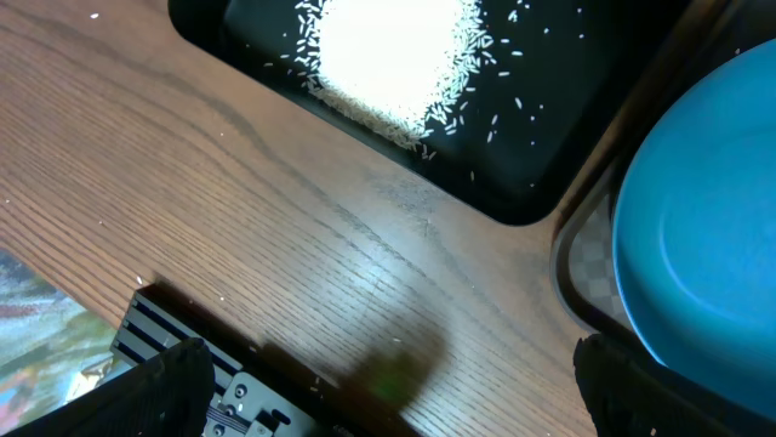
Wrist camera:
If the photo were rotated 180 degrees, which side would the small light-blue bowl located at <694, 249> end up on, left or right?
left
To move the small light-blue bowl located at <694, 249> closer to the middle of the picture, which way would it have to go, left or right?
left
